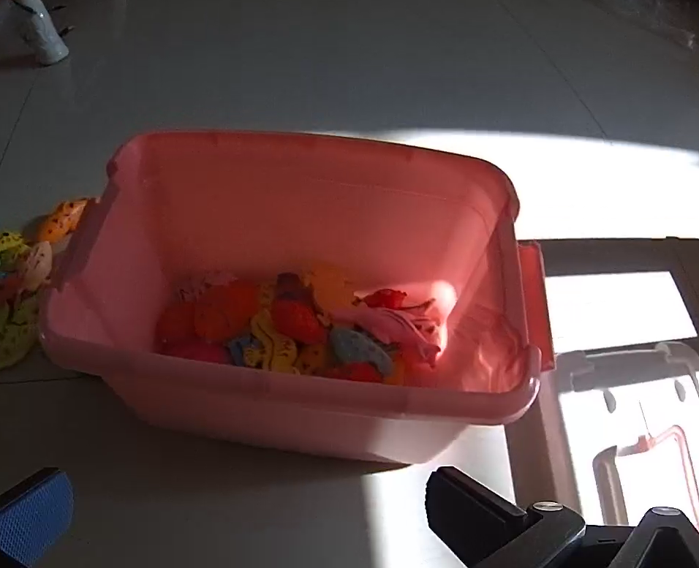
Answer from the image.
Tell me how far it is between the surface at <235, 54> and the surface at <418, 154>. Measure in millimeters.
473 mm
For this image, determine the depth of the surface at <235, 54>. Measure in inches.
28.4 in
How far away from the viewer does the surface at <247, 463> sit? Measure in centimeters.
39.1 cm
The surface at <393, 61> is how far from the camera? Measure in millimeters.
729 mm
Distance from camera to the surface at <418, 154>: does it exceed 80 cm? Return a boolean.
False
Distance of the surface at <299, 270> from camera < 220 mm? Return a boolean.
False
